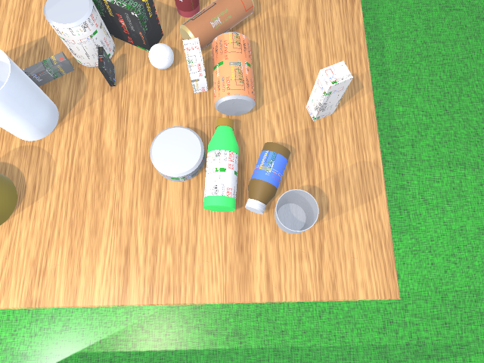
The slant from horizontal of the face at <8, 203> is 90°.
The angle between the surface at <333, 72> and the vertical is 90°.
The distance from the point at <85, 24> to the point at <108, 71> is 7.8 cm.
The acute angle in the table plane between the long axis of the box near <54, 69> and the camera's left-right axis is 30°.
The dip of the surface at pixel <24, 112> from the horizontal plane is 89°.
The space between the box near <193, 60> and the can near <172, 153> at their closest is 7.7 cm.
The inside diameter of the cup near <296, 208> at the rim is 5.8 cm.
